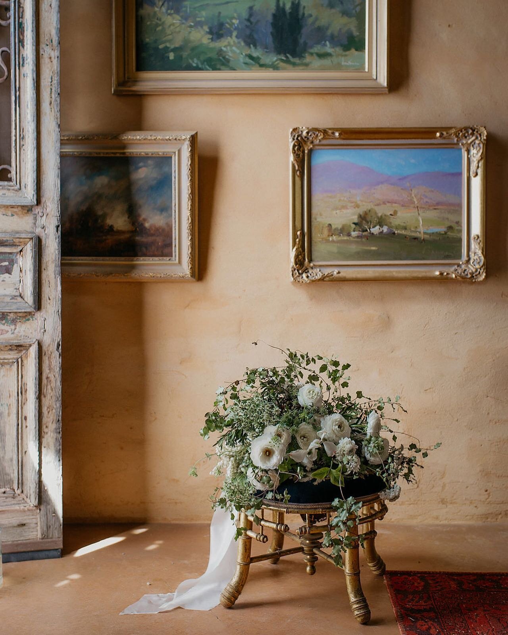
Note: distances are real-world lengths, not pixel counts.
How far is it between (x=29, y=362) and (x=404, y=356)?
205cm

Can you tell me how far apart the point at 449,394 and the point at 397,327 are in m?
0.49

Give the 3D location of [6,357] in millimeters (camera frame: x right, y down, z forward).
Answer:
(-1265, 204, 2889)

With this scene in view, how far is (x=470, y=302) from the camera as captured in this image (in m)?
3.26

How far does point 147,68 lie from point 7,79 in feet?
2.43

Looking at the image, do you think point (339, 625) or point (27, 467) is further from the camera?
point (27, 467)

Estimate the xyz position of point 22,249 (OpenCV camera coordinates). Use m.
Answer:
(-1.19, -0.35, 2.89)

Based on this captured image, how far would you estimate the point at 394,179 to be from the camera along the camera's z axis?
321 cm

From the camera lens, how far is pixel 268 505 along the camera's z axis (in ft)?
7.50

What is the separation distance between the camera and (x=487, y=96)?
321 cm

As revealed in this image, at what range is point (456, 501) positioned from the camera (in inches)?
129

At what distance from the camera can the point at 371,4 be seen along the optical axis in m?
3.14

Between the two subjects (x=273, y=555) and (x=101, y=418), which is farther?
(x=101, y=418)

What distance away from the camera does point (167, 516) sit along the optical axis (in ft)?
10.8

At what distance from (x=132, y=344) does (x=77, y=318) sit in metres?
0.36

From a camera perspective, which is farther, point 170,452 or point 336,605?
point 170,452

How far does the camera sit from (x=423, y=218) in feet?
10.6

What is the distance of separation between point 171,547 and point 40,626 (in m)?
0.85

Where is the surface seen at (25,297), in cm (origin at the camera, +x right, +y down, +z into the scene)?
(-117, -10, 290)

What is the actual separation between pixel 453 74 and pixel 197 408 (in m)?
2.40

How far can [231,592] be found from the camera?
240 centimetres
